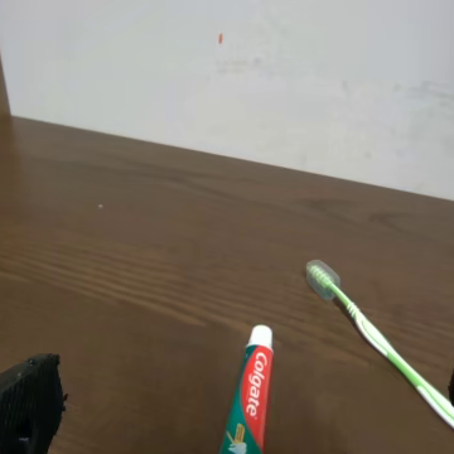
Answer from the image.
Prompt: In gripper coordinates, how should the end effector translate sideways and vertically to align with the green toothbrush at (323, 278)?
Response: Right 6.7 cm / down 12.9 cm

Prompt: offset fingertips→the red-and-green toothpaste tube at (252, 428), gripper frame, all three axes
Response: Right 0.3 cm / down 13.9 cm / forward 9.3 cm

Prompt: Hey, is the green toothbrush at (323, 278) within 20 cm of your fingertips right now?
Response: No

